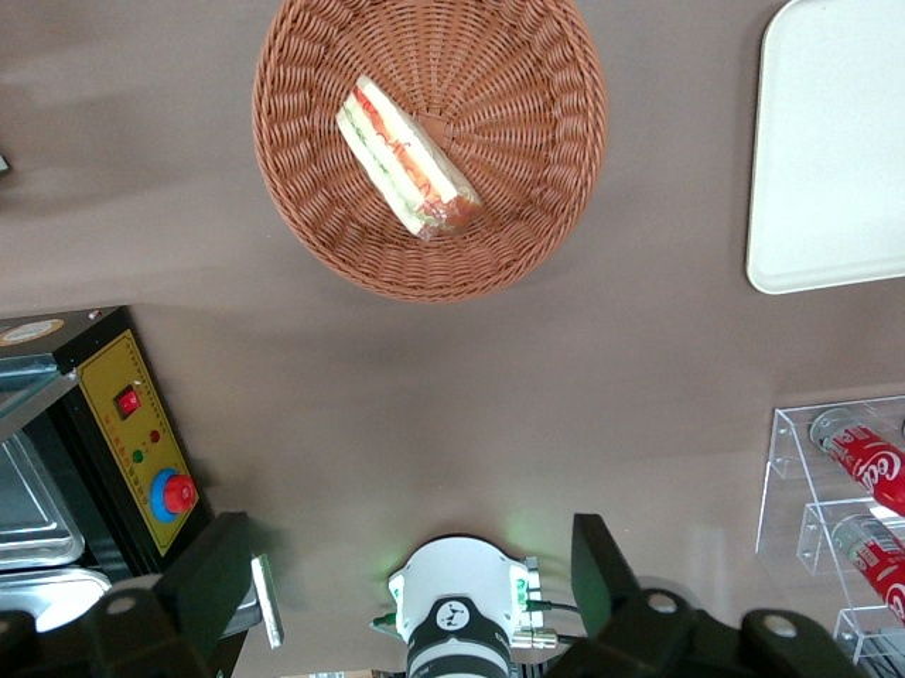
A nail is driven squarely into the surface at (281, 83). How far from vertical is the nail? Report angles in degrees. 62
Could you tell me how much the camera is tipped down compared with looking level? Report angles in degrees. 65
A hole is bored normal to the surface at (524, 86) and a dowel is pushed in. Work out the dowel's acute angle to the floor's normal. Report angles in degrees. 7
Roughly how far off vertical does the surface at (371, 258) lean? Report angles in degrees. 31
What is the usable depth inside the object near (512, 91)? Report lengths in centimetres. 4.4
